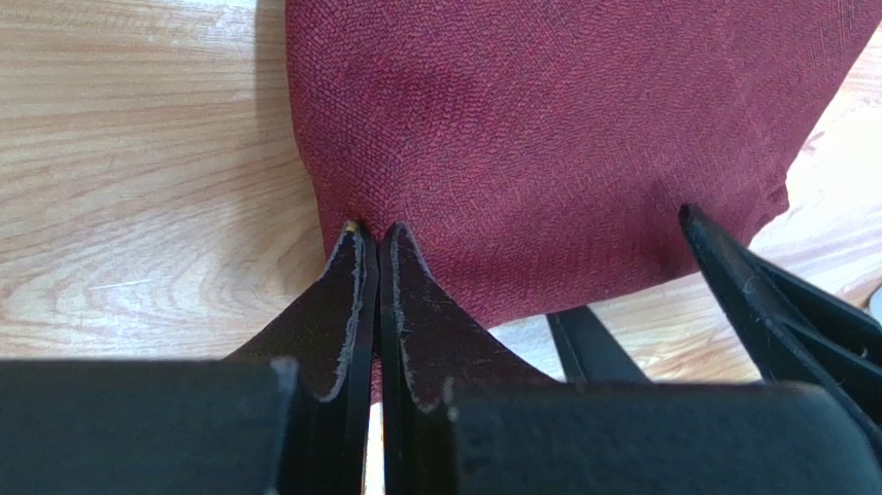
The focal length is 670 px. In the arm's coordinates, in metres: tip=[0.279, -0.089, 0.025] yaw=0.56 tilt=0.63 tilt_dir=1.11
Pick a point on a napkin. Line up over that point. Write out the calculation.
Napkin: pixel (550, 8)
Spot straight below the gripper: (356, 213)
Gap right in the image ~ 0.060 m
Gap up in the image ~ 0.038 m
Image right, in the arm's axes = (cos(yaw), sin(yaw)) = (cos(0.56), sin(0.56)) = (0.847, 0.531)
Image up, in the arm's axes = (-sin(yaw), cos(yaw)) = (-0.531, 0.847)
Move = gap right * image right + gap up * image up = 0.060 * (0.847, 0.531) + 0.038 * (-0.531, 0.847) = (0.031, 0.064) m
New position = tip + move = (0.279, -0.089) + (0.031, 0.064) = (0.310, -0.025) m
Distance to move = sqrt(0.031**2 + 0.064**2) = 0.071 m
Already lined up (within 0.02 m)? 0.071 >= 0.02, so no
